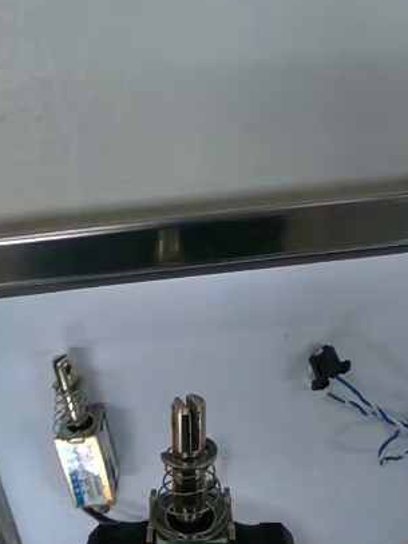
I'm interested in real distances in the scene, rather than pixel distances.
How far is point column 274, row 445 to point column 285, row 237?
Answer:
The distance is about 9 centimeters.
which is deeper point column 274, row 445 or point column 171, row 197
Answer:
Point column 274, row 445 is deeper.
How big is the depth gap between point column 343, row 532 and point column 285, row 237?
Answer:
Estimated 9 centimeters.
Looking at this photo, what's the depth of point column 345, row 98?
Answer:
About 14 centimeters from the camera.
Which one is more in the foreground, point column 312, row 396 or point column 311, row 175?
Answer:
Point column 311, row 175, I think.
